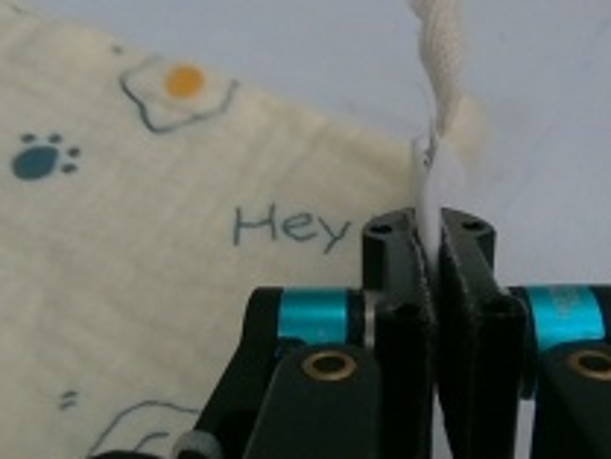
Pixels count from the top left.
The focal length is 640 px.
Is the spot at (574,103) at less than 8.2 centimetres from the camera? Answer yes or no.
no
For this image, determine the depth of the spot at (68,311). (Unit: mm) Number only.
132
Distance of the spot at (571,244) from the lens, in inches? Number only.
5.0
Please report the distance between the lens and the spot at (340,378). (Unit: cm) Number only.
6.5
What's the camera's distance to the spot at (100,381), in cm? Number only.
12.3
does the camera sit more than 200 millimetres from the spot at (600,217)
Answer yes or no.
no
